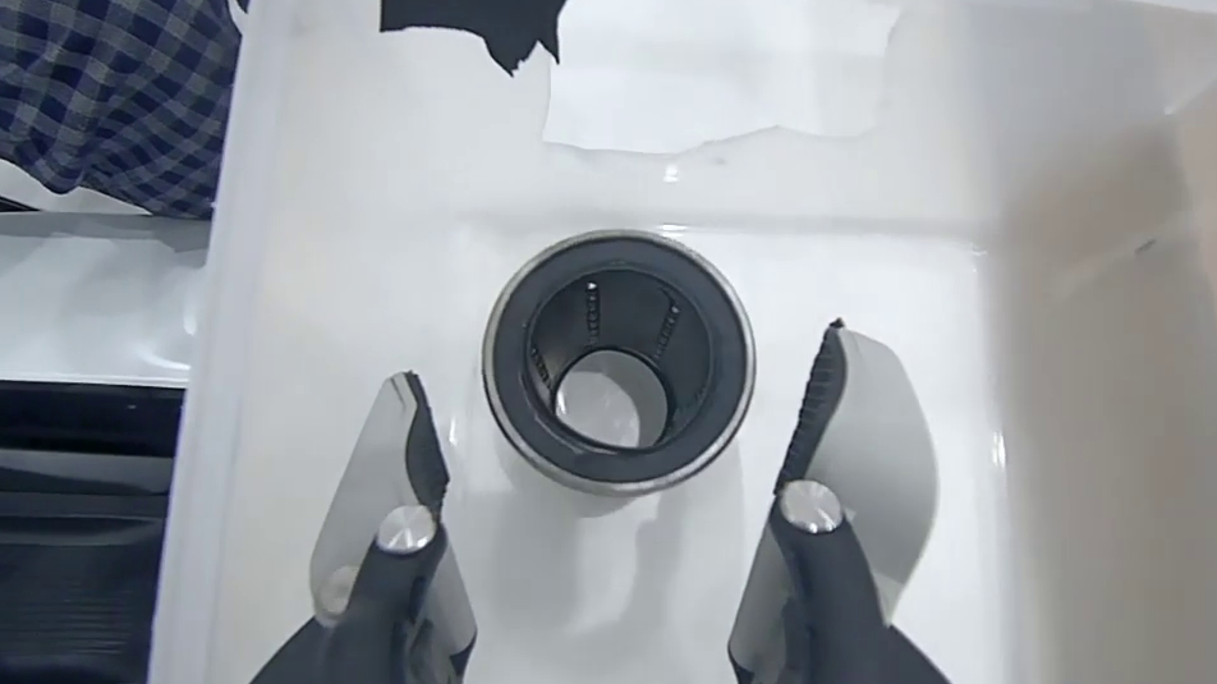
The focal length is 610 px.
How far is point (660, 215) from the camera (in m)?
0.19
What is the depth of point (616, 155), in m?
0.16
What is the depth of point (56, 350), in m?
0.40
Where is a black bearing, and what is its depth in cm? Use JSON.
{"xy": [615, 469], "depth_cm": 11.1}
